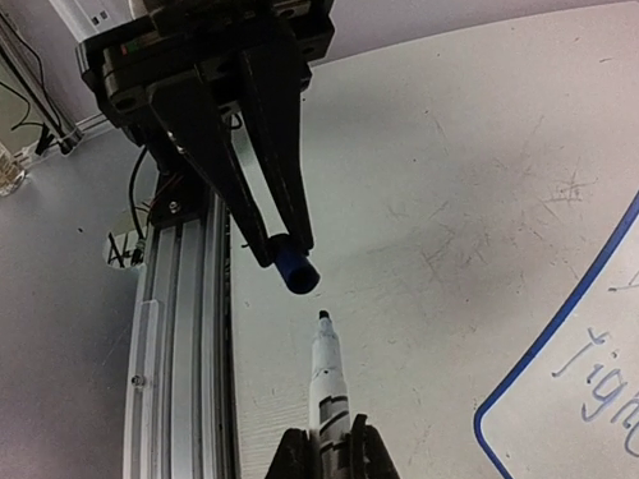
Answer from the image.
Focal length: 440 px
Estimate how far the surface at [554, 299] lies from the marker @ [327, 390] in the physical scene. 28.1cm.
Estimate how far the surface at [127, 58] lies from the surface at [32, 14] in the physical scene. 61.3cm.
Estimate how far the surface at [497, 367] lies from the surface at [542, 56] in the physical scene. 42.3cm.
Estimate how far the surface at [65, 243] lies from the surface at [349, 245] in the physical scene. 38.7cm.
